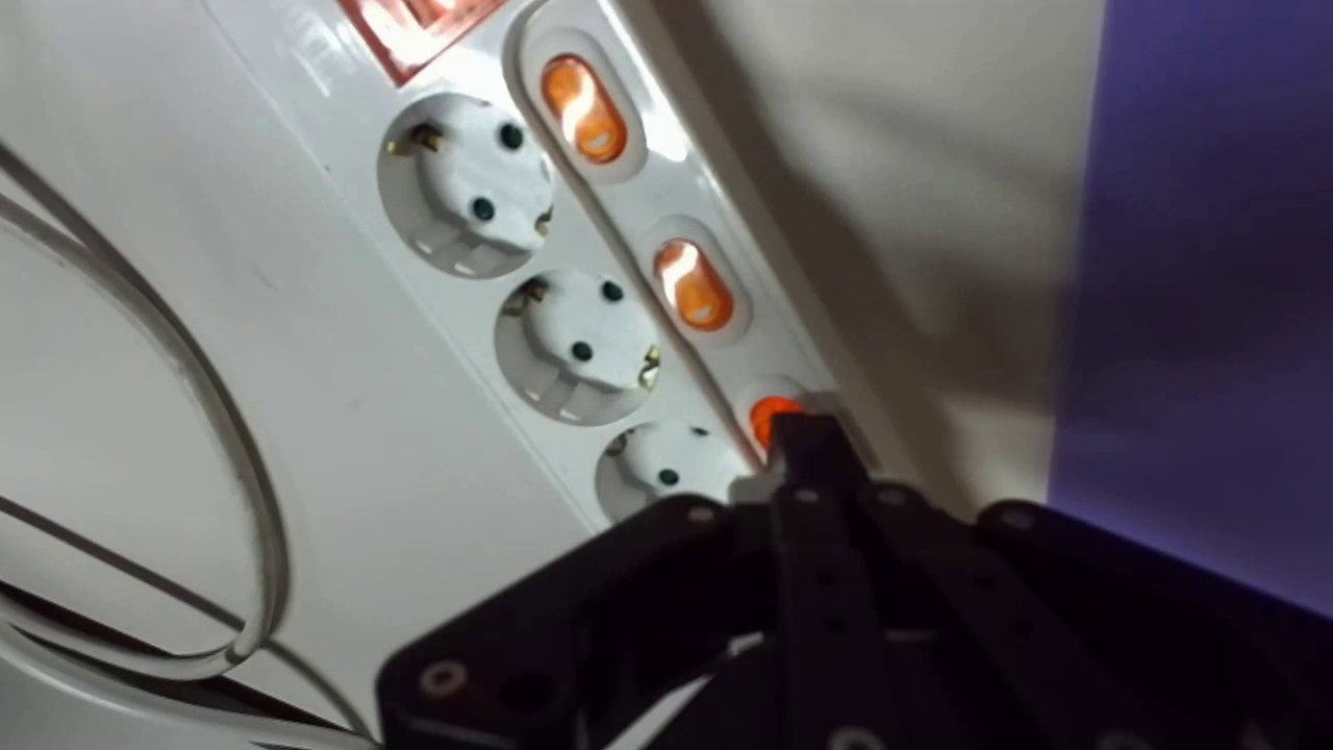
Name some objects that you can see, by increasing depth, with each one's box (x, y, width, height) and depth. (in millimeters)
1. white power strip: [205, 0, 633, 529], 174 mm
2. purple sheet: [1050, 0, 283, 615], 194 mm
3. white cable: [0, 142, 287, 538], 231 mm
4. white cable: [0, 624, 378, 126], 264 mm

